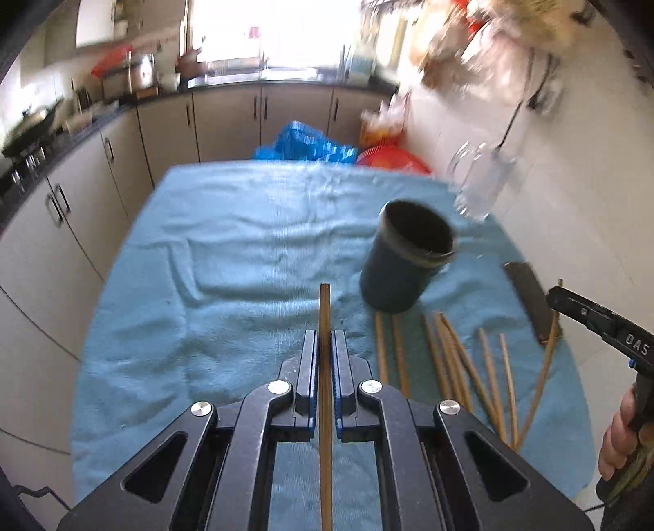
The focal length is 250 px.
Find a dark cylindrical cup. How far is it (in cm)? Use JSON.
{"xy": [409, 261], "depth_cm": 21.2}
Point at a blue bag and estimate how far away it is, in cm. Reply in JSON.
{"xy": [307, 143], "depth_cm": 73.1}
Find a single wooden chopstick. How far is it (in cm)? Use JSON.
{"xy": [325, 302], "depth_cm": 14.0}
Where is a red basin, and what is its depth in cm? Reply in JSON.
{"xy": [392, 157], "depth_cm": 84.9}
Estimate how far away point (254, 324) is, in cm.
24.3
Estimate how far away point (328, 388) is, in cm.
11.5
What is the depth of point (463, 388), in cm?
21.7
